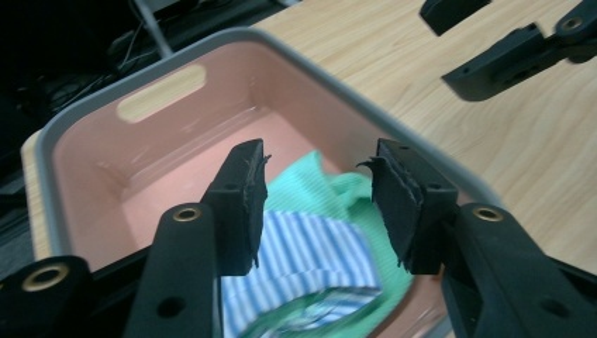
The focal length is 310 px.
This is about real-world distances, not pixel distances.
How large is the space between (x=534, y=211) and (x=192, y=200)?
275 millimetres

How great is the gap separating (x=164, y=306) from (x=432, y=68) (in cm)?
35.9

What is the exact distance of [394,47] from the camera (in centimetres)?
36.9

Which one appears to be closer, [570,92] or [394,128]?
[394,128]

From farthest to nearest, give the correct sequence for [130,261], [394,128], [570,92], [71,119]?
[570,92], [71,119], [394,128], [130,261]

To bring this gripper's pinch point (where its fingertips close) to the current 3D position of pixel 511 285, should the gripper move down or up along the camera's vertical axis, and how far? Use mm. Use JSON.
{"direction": "down", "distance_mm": 18}

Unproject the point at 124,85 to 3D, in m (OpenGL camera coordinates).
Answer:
(-0.143, 0.069, -0.250)

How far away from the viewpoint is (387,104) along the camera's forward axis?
314mm

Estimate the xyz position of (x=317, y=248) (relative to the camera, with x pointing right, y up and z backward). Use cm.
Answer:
(1.3, -5.4, -20.7)

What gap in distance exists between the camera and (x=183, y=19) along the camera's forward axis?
6.223ft

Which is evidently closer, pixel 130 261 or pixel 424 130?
pixel 130 261

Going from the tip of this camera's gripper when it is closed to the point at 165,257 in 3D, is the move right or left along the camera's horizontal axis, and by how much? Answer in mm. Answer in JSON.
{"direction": "left", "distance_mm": 36}

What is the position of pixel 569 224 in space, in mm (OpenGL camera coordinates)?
(194, -40, -217)

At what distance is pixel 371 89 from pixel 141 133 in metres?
0.234

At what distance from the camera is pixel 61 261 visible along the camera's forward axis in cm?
6.1

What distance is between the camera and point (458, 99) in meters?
0.304

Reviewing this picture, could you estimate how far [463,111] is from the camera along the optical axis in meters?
0.293

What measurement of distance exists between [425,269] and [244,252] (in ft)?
0.164

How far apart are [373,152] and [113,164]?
0.228 metres

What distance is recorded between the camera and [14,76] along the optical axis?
4.436ft

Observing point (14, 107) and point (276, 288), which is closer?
point (276, 288)

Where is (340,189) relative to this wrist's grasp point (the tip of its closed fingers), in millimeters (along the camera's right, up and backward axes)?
(23, -14, -129)

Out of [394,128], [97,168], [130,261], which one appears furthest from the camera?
[97,168]

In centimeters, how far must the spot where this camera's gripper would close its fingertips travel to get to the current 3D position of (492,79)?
9.5

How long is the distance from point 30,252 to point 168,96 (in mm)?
1132

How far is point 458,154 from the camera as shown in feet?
0.873

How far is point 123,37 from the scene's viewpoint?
1721mm
